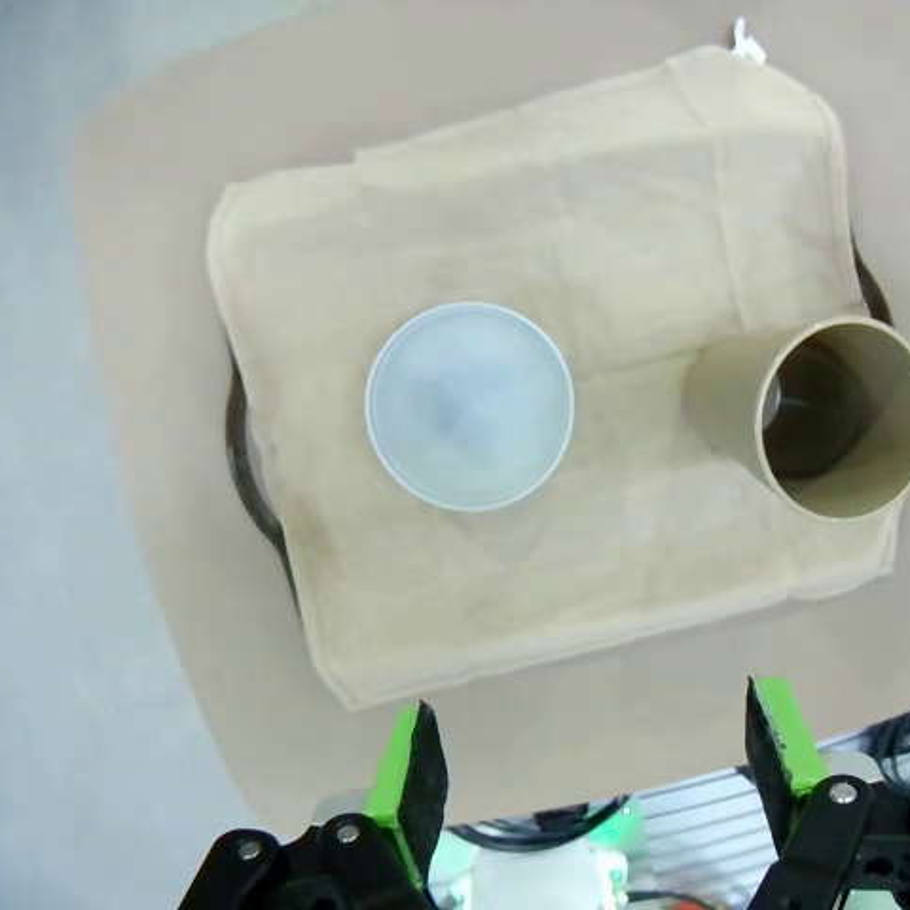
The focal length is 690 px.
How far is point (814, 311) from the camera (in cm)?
44.4
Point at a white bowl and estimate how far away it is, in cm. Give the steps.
Location: (467, 404)
Endpoints: (364, 406), (573, 406)
Size in the image = 573 - 364 = 209 px
Physical size ≈ 12.6 cm
Depth = focal length * physical size / size in the image = 690 * 12.6 / 209 = 41.6 cm
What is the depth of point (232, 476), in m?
0.412
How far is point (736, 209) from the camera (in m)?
0.423
